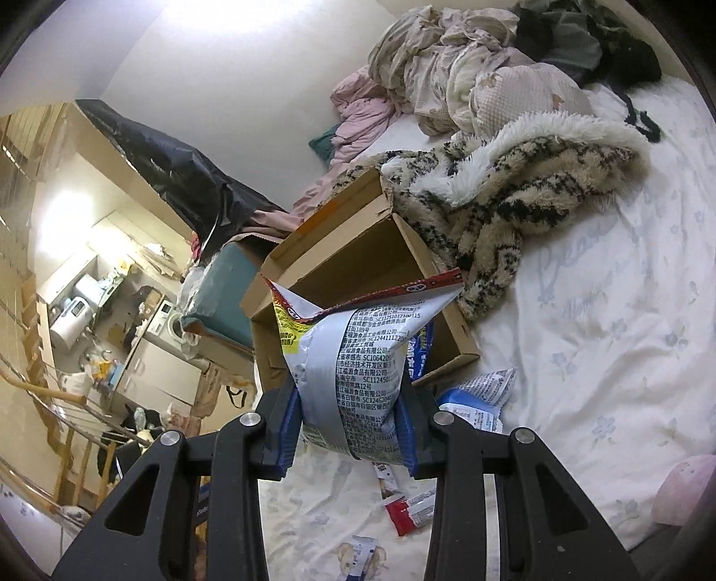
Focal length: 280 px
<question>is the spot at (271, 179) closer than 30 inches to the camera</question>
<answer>nope</answer>
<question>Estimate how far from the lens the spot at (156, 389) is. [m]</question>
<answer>About 2.059 metres.</answer>
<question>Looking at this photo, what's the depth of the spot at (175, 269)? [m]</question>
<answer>2.900 metres.</answer>
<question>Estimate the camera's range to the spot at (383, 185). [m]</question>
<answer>About 0.347 metres.</answer>
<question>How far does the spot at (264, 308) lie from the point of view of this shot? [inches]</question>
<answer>16.1 inches or so.</answer>
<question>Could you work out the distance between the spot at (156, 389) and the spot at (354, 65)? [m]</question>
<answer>3.044 metres or so.</answer>
